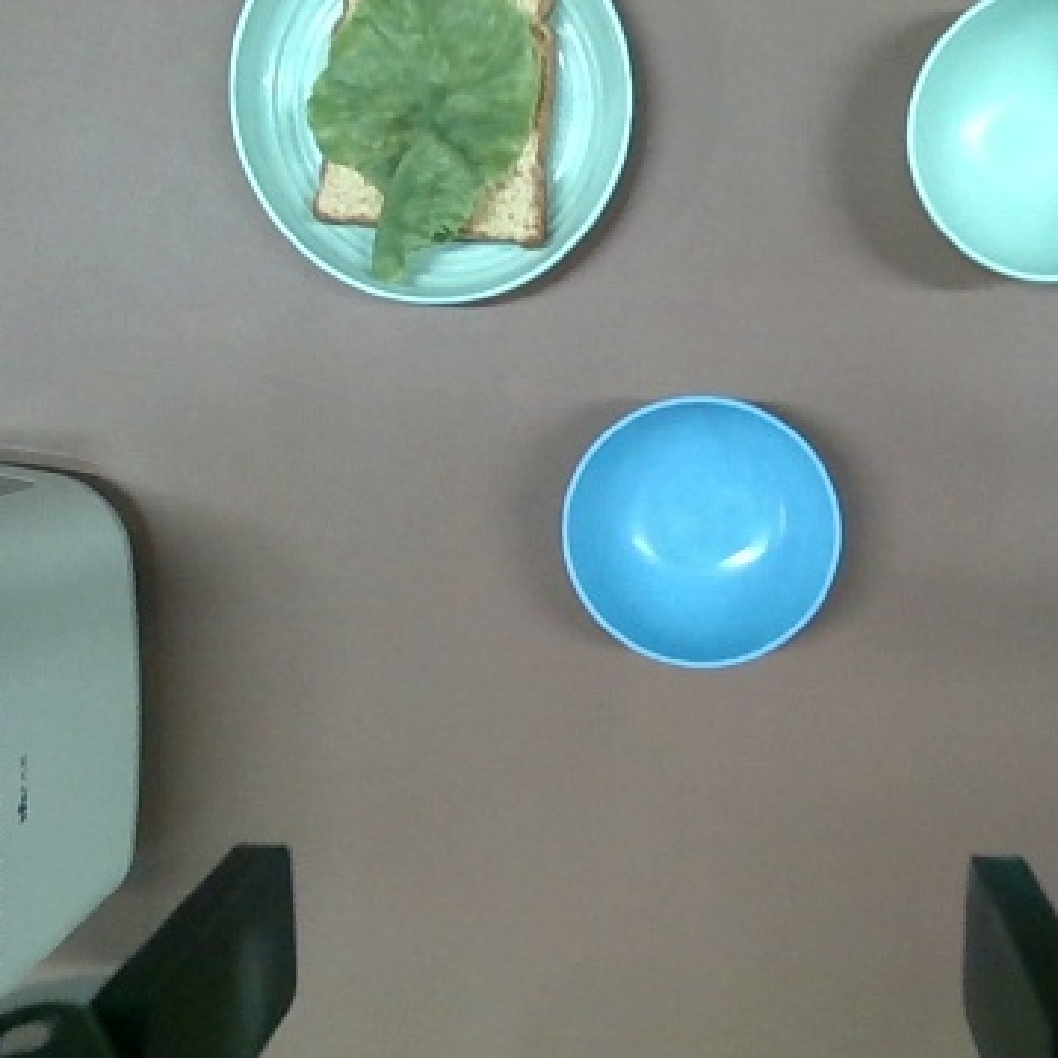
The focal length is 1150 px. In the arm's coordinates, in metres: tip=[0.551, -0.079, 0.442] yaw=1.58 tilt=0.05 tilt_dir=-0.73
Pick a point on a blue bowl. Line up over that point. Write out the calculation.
Blue bowl: pixel (704, 533)
Spot straight below the gripper: (714, 497)
Error right in the picture ≈ -0.005 m
Error up in the picture ≈ -0.020 m
Picture right, in the arm's axes = (cos(yaw), sin(yaw)) = (cos(1.58), sin(1.58)) = (-0.009, 1.000)
Picture up, in the arm's axes = (-sin(yaw), cos(yaw)) = (-1.000, -0.009)
Move = error right × picture right + error up × picture up = -0.005 × (-0.009, 1.000) + (-0.020) × (-1.000, -0.009) = (0.020, -0.005) m
Goal = tip + move = (0.551, -0.079) + (0.020, -0.005) = (0.571, -0.084) m
Length of the move = √(0.020² + (-0.005)²) = 0.021 m
Lined up before the move (within 0.02 m)? 0.021 ≥ 0.02, so no
